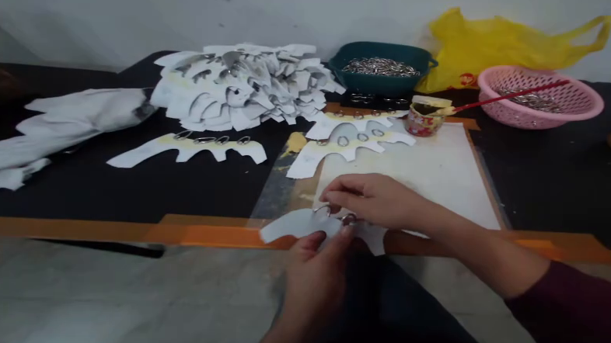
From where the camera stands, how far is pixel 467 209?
32.6cm

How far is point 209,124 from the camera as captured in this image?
47.9 centimetres

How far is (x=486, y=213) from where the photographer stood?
1.038 feet

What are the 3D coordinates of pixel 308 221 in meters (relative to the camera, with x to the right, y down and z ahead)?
(0.006, 0.070, 0.285)

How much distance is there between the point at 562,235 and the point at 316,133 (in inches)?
16.76

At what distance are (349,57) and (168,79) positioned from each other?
14.58 inches

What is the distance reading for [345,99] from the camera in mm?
521

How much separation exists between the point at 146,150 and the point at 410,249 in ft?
1.508

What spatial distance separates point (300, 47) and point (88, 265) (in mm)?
1191

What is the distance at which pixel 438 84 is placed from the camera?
1.536 ft

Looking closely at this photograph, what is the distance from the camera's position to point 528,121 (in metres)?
0.359

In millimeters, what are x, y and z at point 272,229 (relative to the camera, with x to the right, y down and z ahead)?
(-31, 81, 295)

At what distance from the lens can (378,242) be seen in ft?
0.960

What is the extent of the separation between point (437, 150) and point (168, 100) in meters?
0.495

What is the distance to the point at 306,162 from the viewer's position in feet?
1.336

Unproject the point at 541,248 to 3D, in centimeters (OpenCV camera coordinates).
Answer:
(30.5, 13.8, 27.3)

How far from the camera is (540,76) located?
16.08 inches

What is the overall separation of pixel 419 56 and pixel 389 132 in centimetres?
33.8
